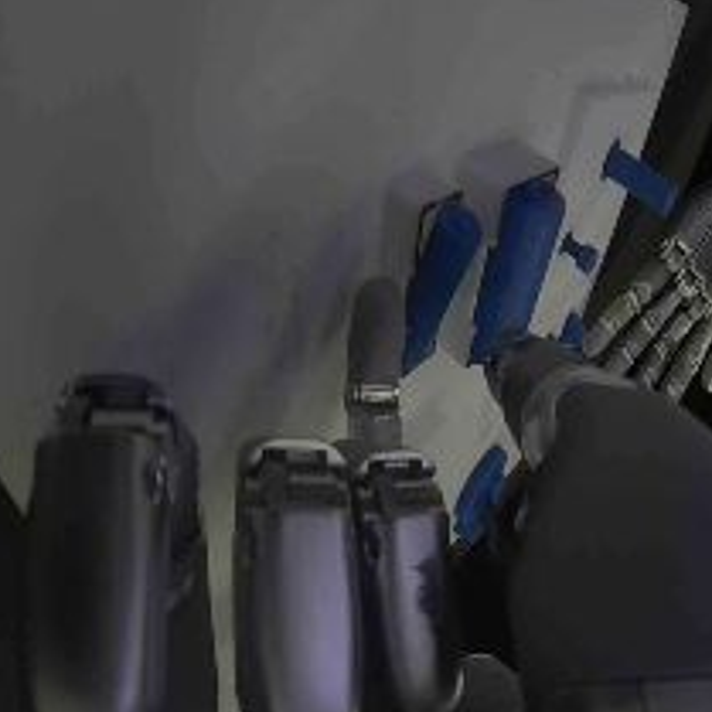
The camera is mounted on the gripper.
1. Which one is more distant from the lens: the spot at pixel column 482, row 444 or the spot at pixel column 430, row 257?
the spot at pixel column 482, row 444
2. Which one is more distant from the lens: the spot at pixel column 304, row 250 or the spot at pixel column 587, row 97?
the spot at pixel column 587, row 97
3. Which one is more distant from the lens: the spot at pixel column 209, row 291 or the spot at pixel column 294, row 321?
the spot at pixel column 294, row 321
